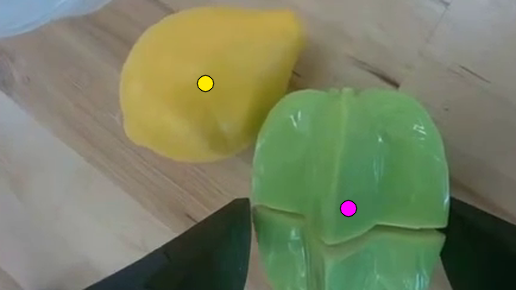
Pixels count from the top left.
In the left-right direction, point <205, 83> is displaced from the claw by 3.7 cm left.
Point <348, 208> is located 2.4 cm from the end effector's fingertips.
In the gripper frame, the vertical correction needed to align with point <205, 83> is 3.6 cm up.
